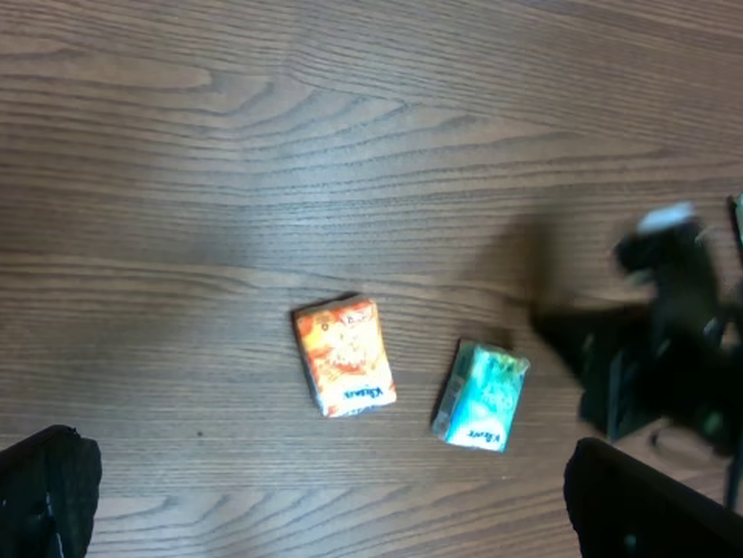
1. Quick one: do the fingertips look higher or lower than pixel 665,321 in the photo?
In the photo, the fingertips appear lower than pixel 665,321.
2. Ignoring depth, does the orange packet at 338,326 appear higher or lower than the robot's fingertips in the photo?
The orange packet at 338,326 is higher in the photo.
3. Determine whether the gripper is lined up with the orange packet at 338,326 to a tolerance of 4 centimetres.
No
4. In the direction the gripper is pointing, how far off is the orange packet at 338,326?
0.208 metres in the pointing direction.
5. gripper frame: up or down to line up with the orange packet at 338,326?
It's down in the gripper's frame.
